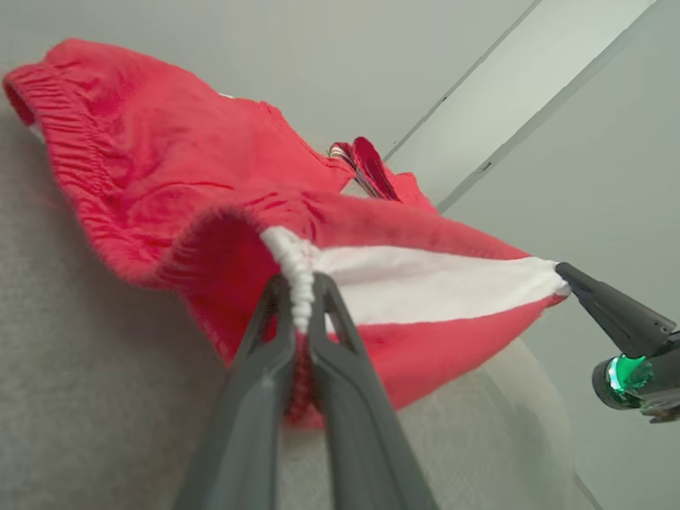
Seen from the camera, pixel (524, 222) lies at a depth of 111cm.
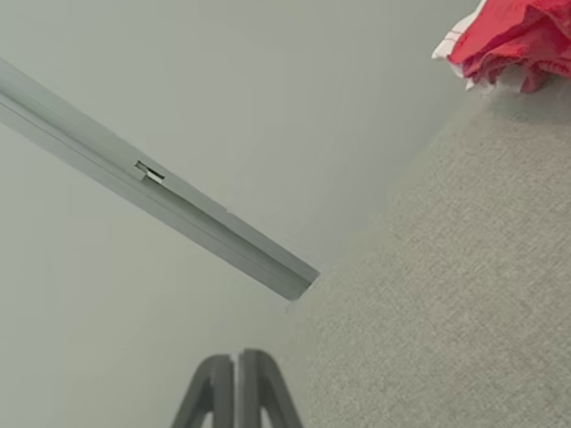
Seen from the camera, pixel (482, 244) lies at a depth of 30cm.
